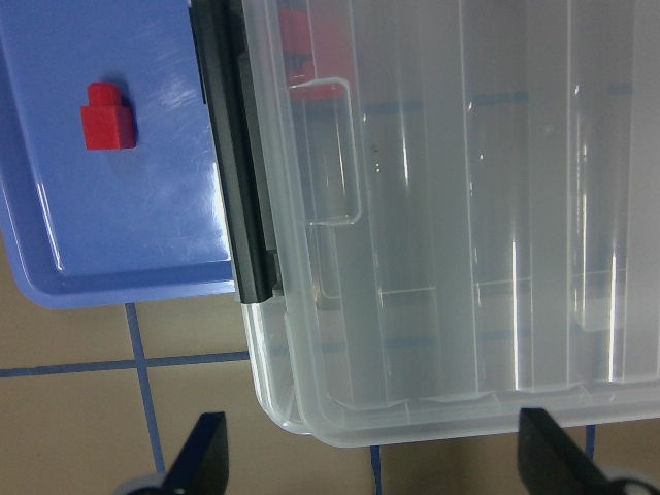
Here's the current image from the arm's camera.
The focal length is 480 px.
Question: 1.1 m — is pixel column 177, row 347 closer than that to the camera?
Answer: yes

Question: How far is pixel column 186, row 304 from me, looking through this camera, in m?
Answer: 0.484 m

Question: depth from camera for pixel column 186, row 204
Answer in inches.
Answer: 18.0 in

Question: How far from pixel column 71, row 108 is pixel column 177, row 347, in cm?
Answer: 25.0 cm

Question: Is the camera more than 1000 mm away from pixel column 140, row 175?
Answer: no

